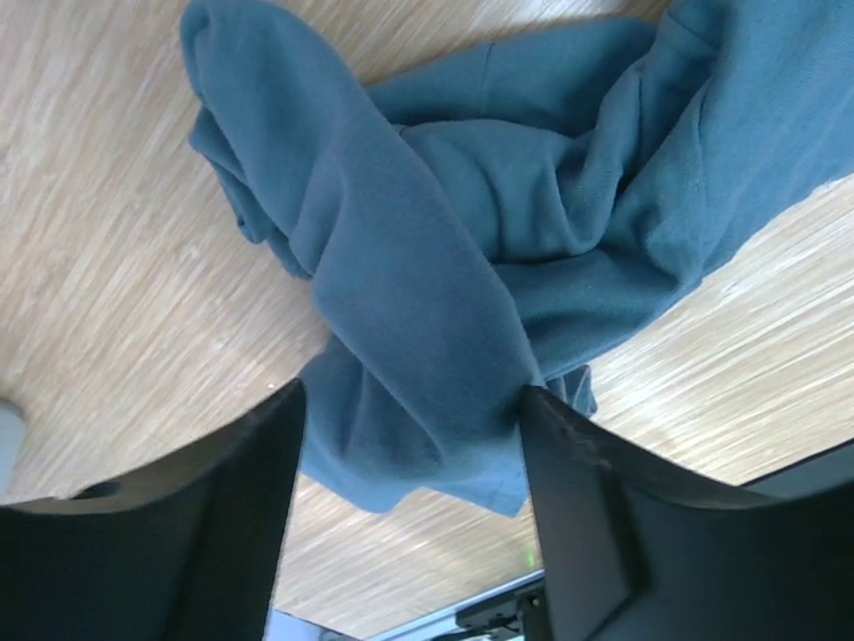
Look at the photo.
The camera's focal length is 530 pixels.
Q: How much more must the gripper move forward for its fingers to be level with the blue-grey cloth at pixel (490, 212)? Roughly is fine.
A: 71 mm.
Q: Is the blue-grey cloth to the gripper's left or to its right?
A: Right.
